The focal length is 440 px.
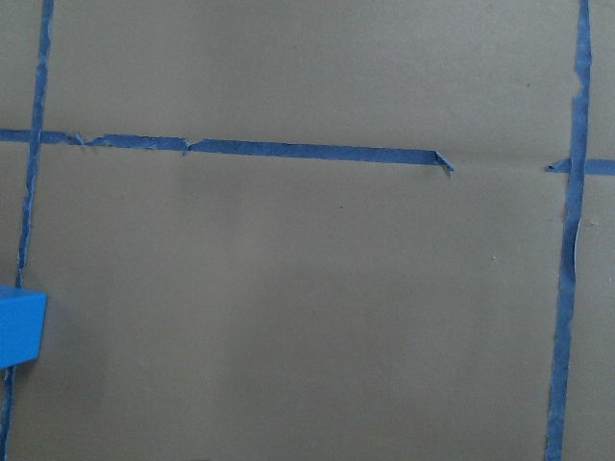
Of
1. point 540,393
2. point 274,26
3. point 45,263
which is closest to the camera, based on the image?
point 540,393

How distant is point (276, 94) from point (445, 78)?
0.390 ft

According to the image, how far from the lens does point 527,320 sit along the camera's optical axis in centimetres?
29.2

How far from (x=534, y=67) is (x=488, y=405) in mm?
228

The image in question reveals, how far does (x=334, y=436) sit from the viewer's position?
12.13 inches

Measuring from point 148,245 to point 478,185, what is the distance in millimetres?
240

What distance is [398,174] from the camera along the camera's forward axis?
0.308 meters

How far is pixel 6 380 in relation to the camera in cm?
34.7

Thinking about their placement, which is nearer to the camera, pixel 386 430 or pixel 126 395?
pixel 386 430

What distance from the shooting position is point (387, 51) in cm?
31.2

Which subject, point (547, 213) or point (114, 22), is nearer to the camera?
point (547, 213)

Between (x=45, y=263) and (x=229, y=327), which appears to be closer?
(x=229, y=327)

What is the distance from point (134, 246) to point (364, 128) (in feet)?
0.629

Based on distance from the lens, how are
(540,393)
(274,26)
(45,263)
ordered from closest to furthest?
(540,393)
(274,26)
(45,263)

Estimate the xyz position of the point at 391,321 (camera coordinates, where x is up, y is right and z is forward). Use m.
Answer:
(-0.063, 0.057, 0.305)

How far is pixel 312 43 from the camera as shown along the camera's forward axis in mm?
320

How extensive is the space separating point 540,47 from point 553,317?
18.0cm

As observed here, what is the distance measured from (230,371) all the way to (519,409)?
7.79 inches

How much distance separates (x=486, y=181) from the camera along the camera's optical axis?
0.299m

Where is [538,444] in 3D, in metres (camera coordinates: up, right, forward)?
(-0.141, 0.150, 0.289)

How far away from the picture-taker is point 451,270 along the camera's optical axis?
11.83 inches

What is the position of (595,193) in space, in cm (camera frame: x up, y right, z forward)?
(2.3, 18.7, 28.9)

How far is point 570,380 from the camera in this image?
287mm
